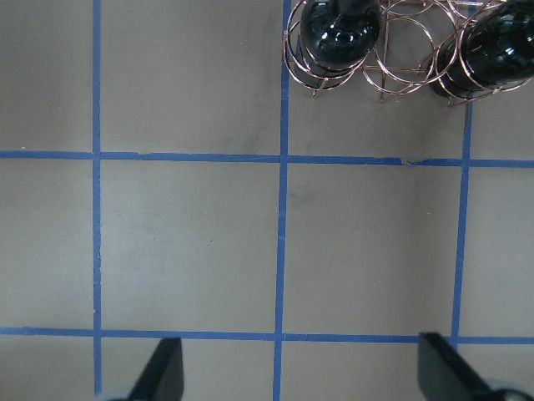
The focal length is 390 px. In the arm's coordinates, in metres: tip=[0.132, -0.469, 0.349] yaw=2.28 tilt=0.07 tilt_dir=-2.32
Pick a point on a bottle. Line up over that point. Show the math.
Bottle: at (340, 29)
Where the gripper would land: (281, 239)
Error right in the picture ~ 0.048 m
Error up in the picture ~ 0.194 m
Picture right, in the arm's axes = (cos(yaw), sin(yaw)) = (cos(2.28), sin(2.28)) = (-0.651, 0.759)
Picture up, in the arm's axes = (-sin(yaw), cos(yaw)) = (-0.759, -0.651)
Move = error right * picture right + error up * picture up = 0.048 * (-0.651, 0.759) + 0.194 * (-0.759, -0.651) = (-0.178, -0.090) m
New position = tip + move = (0.132, -0.469) + (-0.178, -0.090) = (-0.046, -0.559) m
Distance to move = sqrt((-0.178)**2 + (-0.090)**2) = 0.199 m
Lined up already (within 0.02 m)? 0.199 >= 0.02, so no
